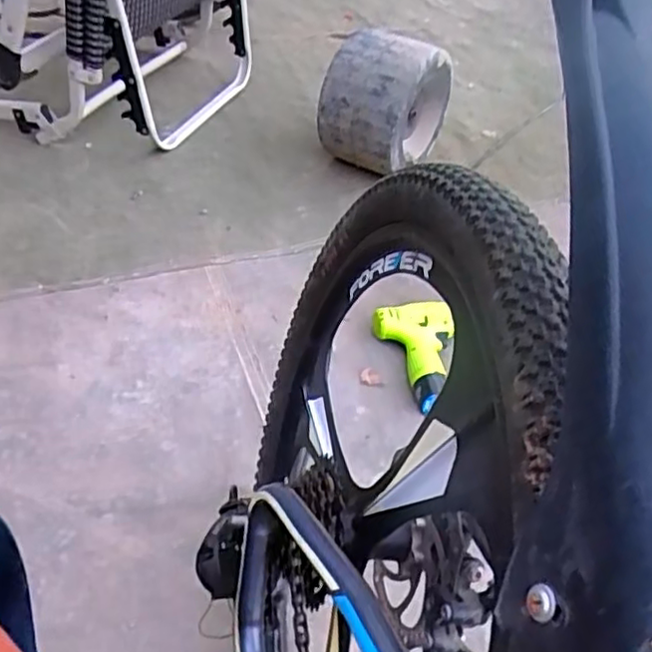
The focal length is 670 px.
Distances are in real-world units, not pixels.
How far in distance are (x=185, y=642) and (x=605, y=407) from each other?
2.039 ft

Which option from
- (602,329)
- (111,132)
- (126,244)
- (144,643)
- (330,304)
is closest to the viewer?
(602,329)

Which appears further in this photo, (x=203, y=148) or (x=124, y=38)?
(x=203, y=148)

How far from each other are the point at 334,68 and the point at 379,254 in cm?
67.0

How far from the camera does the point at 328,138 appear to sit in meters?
1.15

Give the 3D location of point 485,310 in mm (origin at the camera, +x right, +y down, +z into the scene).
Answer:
(77, -8, 327)

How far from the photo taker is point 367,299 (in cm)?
98.2

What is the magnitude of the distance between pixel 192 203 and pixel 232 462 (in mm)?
500

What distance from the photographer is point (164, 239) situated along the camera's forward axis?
1.10m

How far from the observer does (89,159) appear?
124.1 centimetres

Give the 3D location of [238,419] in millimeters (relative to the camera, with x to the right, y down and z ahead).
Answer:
(-114, 122, 879)

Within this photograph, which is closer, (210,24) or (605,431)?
(605,431)

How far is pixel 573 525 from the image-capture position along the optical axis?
0.21 m

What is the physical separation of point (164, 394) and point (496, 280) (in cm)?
66.4

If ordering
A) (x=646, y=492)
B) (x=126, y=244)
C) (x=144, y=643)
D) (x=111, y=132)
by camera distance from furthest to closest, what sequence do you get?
(x=111, y=132) → (x=126, y=244) → (x=144, y=643) → (x=646, y=492)

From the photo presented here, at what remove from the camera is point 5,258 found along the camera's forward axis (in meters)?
1.06

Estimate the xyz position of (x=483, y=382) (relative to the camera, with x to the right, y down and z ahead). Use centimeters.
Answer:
(7.9, 2.8, 33.7)

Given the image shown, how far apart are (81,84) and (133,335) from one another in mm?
491

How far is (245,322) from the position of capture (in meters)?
1.00

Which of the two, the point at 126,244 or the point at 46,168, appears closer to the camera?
the point at 126,244

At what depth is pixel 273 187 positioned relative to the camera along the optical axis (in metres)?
1.18

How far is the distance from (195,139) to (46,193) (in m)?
0.28

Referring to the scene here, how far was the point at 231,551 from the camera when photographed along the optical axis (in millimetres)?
492
